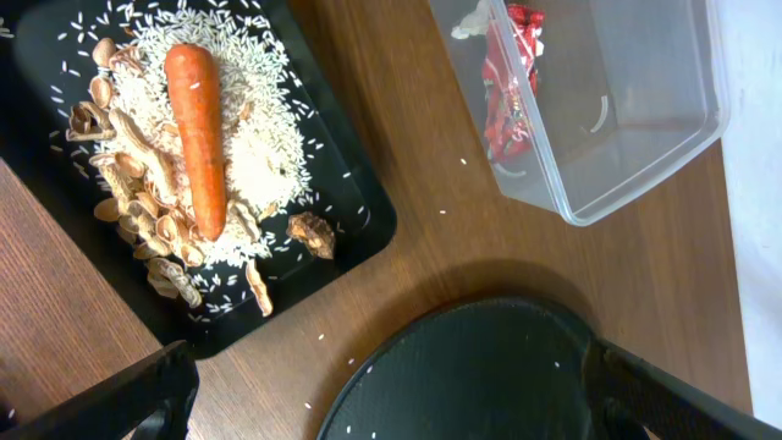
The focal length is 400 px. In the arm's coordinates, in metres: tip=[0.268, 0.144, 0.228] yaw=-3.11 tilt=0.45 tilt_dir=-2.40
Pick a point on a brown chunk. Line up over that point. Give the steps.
Brown chunk: pixel (310, 231)
Going straight down, the gripper lands at: (288, 216)
Offset right in the image ≈ 0.016 m
Offset up in the image ≈ -0.011 m
Image right, in the arm's axes = (cos(yaw), sin(yaw)) = (cos(-3.11), sin(-3.11)) = (-1.000, -0.032)
Image up, in the arm's axes = (-sin(yaw), cos(yaw)) = (0.032, -1.000)
Move = offset right * image right + offset up * image up = 0.016 * (-1.000, -0.032) + (-0.011) * (0.032, -1.000) = (-0.016, 0.010) m
New position = tip + move = (0.268, 0.144) + (-0.016, 0.010) = (0.252, 0.154) m
Distance to move = sqrt((-0.016)^2 + 0.010^2) = 0.019 m
Lined up already (within 0.02 m)? 0.019 < 0.02, so yes
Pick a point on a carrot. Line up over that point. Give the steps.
Carrot: pixel (191, 66)
Going straight down, the gripper lands at: (288, 216)
Offset right in the image ≈ -0.060 m
Offset up in the image ≈ 0.103 m
Image right, in the arm's axes = (cos(yaw), sin(yaw)) = (cos(-3.11), sin(-3.11)) = (-1.000, -0.032)
Image up, in the arm's axes = (-sin(yaw), cos(yaw)) = (0.032, -1.000)
Move = offset right * image right + offset up * image up = -0.060 * (-1.000, -0.032) + 0.103 * (0.032, -1.000) = (0.063, -0.101) m
New position = tip + move = (0.268, 0.144) + (0.063, -0.101) = (0.331, 0.043) m
Distance to move = sqrt(0.063^2 + (-0.101)^2) = 0.119 m
Lined up already (within 0.02 m)? 0.119 >= 0.02, so no
